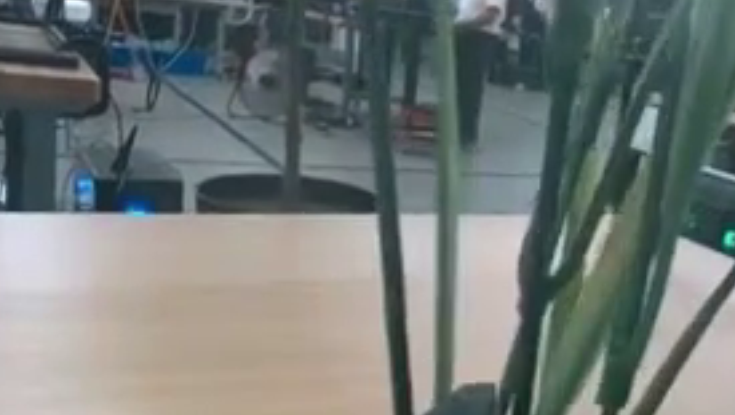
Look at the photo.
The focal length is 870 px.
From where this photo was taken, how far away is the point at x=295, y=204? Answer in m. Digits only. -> 0.595
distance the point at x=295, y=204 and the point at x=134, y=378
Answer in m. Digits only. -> 0.411
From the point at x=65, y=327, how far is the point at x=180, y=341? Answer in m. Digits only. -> 0.024
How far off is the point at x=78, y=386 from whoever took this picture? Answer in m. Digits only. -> 0.180
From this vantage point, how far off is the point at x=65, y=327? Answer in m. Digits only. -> 0.205
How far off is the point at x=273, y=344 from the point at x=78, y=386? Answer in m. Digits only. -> 0.042
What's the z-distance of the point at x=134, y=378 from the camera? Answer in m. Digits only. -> 0.185
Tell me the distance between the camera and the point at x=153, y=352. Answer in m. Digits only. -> 0.196
